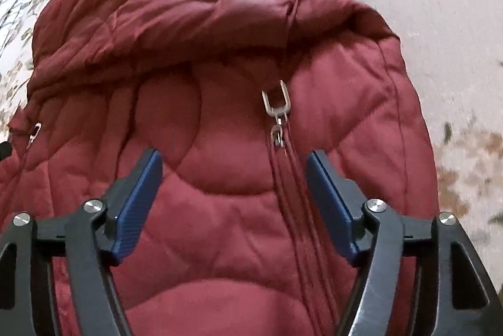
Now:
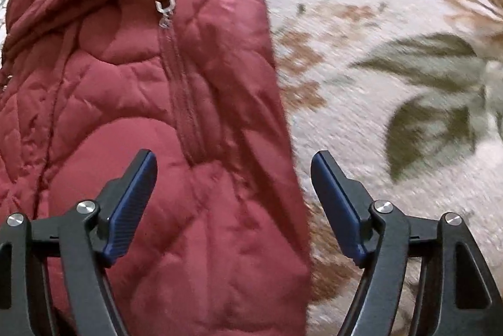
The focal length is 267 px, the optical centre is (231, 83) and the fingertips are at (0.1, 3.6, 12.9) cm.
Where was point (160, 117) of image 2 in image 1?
[282, 290]
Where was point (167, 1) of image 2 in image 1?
[278, 95]
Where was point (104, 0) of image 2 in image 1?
[172, 64]
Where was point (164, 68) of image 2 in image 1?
[284, 215]
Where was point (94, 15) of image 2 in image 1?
[158, 83]
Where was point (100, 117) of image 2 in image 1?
[187, 271]
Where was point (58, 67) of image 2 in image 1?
[108, 156]
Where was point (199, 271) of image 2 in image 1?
out of view
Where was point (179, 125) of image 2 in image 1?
[310, 306]
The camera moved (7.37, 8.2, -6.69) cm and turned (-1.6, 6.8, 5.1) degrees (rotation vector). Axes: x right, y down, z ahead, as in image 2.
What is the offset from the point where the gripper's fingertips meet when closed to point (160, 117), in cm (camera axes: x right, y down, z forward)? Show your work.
In image 1: (282, 290)
Lens distortion: too large to triangulate
Depth ≈ 18.0 cm
Right of the camera ≈ -5.0 cm
Down from the camera ≈ 2.4 cm
From the fingertips = (right, down, depth) − fingertips = (-5.0, 2.4, 18.0) − (0.1, 3.6, 12.9) = (-5.1, -1.2, 5.1) cm
Between the fingers? no
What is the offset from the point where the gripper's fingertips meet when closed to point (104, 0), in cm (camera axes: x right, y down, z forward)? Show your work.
In image 1: (172, 64)
Lens distortion: too large to triangulate
Depth ≈ 27.9 cm
Right of the camera ≈ -15.0 cm
Down from the camera ≈ -9.8 cm
From the fingertips = (right, down, depth) − fingertips = (-15.0, -9.8, 27.9) − (0.1, 3.6, 12.9) = (-15.1, -13.4, 15.0) cm
Between the fingers? no
